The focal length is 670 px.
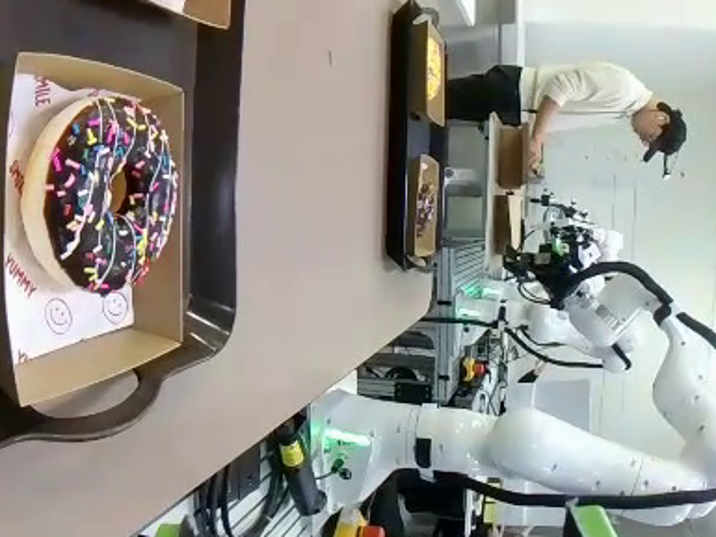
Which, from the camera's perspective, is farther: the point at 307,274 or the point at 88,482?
the point at 307,274

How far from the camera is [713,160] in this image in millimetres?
4358

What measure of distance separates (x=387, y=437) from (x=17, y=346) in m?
0.866

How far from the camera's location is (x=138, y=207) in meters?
0.319

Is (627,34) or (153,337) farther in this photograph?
(627,34)

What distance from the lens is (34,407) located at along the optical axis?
0.294m

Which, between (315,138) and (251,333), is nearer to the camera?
(251,333)

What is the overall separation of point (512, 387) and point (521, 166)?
113.4 cm

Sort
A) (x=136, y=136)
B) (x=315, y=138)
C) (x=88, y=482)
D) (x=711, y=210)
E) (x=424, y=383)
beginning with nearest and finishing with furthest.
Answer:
(x=136, y=136) < (x=88, y=482) < (x=315, y=138) < (x=424, y=383) < (x=711, y=210)

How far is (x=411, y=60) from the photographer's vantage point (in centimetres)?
89.9

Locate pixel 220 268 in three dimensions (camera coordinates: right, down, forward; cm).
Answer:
(-9.2, 0.0, 44.4)

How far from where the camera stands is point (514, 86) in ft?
8.386

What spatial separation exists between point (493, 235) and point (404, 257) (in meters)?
1.829

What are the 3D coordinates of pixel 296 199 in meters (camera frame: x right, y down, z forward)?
(-0.057, -0.063, 0.614)

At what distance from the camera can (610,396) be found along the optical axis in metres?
3.991

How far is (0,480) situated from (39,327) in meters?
0.076

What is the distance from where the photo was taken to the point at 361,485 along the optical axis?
1.119 m

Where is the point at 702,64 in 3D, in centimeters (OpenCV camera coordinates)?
(238.4, -147.1, 414.5)

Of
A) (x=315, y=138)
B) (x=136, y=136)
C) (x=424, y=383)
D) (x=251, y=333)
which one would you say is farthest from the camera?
(x=424, y=383)

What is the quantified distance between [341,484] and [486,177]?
5.940 ft

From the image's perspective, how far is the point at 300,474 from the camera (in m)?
0.955

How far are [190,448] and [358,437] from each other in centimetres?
66.7

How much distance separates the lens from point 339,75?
2.318ft
